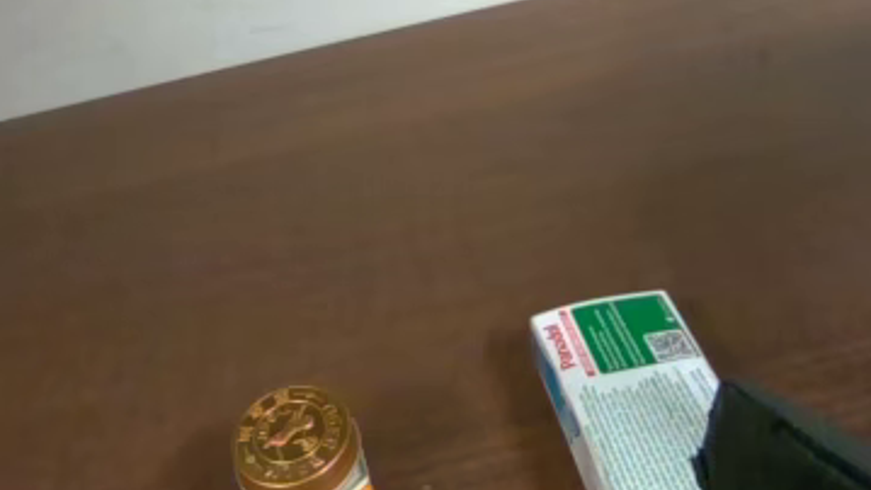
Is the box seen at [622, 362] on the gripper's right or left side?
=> Right.
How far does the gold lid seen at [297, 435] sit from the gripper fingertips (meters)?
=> 0.155 m.
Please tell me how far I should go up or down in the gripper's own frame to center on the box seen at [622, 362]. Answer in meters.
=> Down by 0.111 m.
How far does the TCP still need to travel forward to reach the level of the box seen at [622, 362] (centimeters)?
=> 13.7 cm.
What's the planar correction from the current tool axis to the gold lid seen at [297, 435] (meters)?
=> Left by 0.010 m / down by 0.113 m.
